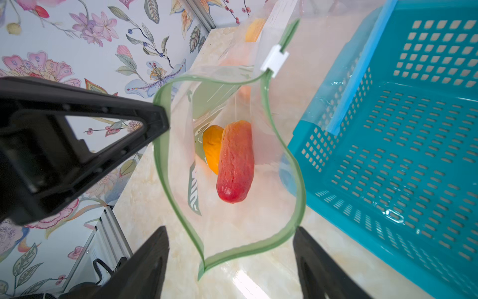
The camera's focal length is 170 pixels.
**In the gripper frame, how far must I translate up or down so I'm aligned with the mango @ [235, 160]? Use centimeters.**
3.0 cm down

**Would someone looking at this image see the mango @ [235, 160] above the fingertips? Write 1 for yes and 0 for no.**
1

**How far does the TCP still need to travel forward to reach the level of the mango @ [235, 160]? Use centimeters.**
12.7 cm

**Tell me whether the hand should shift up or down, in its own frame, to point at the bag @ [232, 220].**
down

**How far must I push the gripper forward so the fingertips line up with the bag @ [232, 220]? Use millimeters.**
172 mm

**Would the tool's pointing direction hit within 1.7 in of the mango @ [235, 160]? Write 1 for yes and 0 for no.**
1

